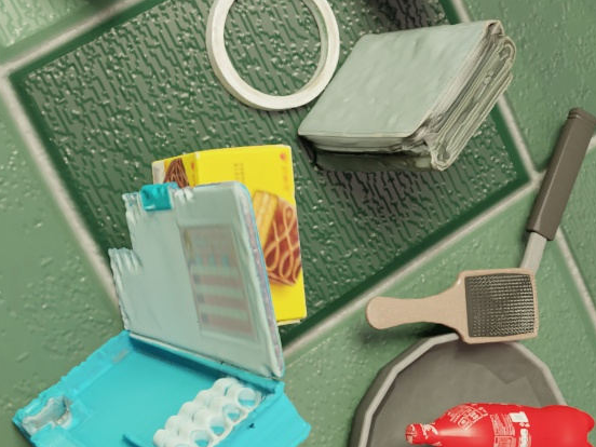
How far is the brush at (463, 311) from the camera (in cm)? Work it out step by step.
Edge pixels: (365, 315), (537, 302)
Physical size across the line of sight ≈ 11.5 cm
Size in the image = √((537 - 365)² + (315 - 302)²) = 172 px
Focal length ≈ 990 px
Depth = focal length × physical size / size in the image = 990 × 11.5 / 172 = 66.2 cm
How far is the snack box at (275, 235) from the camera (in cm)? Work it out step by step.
Edge pixels: (280, 144), (280, 325)
Physical size across the line of sight ≈ 11.1 cm
Size in the image = 325 - 144 = 181 px
Depth = focal length × physical size / size in the image = 990 × 11.1 / 181 = 60.7 cm
